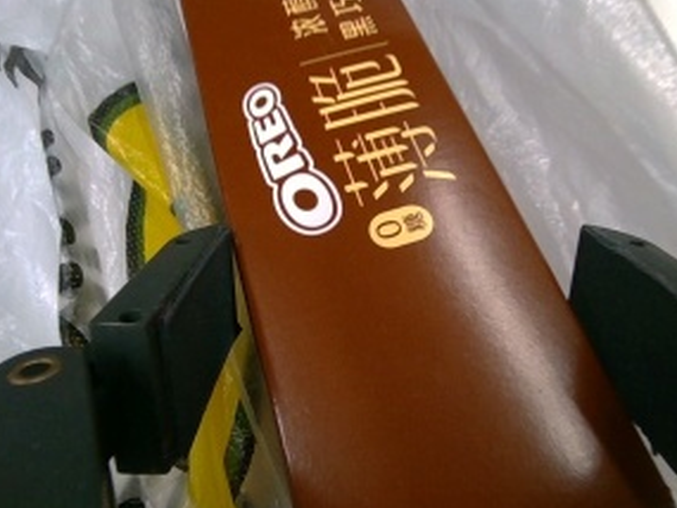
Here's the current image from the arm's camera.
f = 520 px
how much farther is the spot at (621, 53) compared to the spot at (298, 456) Answer: 93 millimetres
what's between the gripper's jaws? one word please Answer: box
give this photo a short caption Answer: gripper jaws around a brown oreo package
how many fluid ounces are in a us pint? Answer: 16 fluid ounces
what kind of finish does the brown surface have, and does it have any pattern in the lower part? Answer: smooth and glossy, no pattern
